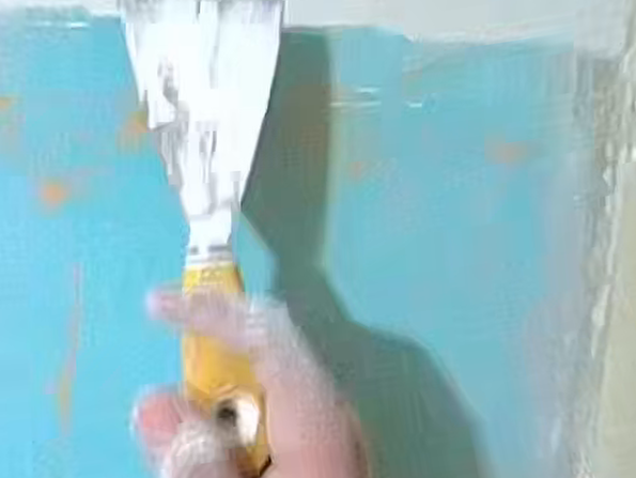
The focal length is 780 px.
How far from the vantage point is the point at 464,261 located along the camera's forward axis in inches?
14.97

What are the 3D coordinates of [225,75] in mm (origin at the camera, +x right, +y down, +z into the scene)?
(-33, -58, 276)

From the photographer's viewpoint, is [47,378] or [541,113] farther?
[541,113]

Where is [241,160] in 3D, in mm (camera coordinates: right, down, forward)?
(-27, -28, 276)

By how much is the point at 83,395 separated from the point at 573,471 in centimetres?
29.5

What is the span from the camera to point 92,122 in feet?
0.903

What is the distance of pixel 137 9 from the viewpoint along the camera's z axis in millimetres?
272

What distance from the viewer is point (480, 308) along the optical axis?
1.272 ft

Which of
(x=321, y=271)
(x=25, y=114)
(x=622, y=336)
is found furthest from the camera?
(x=622, y=336)

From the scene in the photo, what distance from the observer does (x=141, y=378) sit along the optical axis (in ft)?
0.993

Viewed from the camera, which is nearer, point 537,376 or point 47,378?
point 47,378

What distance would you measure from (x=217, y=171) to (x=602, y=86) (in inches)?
8.80

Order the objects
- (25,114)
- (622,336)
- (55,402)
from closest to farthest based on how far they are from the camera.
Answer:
(25,114) → (55,402) → (622,336)

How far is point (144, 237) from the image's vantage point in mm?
291

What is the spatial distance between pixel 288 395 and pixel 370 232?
0.119 metres

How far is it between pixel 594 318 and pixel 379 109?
18.6 cm

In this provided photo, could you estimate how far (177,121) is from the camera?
273 millimetres

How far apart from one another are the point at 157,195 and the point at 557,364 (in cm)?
24.9

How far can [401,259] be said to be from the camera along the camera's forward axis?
1.204 ft

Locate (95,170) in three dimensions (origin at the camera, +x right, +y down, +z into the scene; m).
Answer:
(-0.079, -0.024, 0.280)

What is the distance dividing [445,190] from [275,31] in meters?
0.130

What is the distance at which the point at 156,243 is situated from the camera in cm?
29.2

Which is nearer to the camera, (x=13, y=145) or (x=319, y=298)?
(x=13, y=145)
